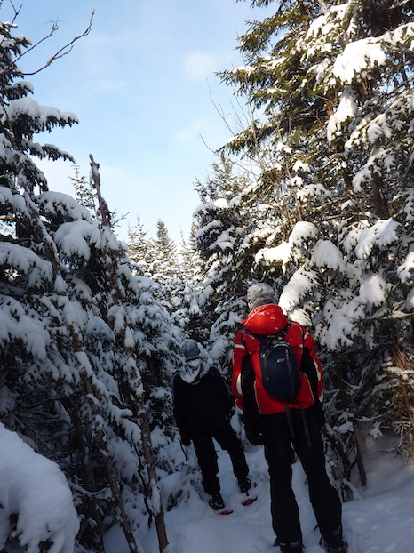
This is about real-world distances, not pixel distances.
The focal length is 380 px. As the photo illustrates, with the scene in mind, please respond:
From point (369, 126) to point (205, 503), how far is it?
22.2 ft

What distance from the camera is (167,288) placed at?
75.6 feet

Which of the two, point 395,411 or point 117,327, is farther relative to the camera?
point 395,411

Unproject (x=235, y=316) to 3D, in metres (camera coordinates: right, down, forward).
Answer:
(0.88, 1.18, 11.36)

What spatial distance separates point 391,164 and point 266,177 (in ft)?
7.36

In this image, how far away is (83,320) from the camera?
4.96m

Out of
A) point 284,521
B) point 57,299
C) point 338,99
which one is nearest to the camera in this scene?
point 284,521

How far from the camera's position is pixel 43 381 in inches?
248

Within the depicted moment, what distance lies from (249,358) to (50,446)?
4401 millimetres

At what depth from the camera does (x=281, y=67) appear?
8157 millimetres

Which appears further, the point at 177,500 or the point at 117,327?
the point at 177,500

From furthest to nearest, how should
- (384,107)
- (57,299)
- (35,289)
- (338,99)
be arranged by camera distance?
(338,99), (384,107), (35,289), (57,299)

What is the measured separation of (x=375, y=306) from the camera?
6.15m

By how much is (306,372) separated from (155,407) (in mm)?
9843

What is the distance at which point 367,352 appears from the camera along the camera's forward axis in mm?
8482

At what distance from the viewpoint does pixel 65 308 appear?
14.0 ft

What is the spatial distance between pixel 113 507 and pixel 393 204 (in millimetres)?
7731

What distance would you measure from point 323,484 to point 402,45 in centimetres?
680

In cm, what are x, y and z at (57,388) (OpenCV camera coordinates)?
(-245, 183, 633)

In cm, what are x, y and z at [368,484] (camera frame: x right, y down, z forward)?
(309, 397, 727)

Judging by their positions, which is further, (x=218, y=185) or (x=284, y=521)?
(x=218, y=185)

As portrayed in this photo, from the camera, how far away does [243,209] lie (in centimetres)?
1184

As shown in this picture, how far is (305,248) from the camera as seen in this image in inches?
266
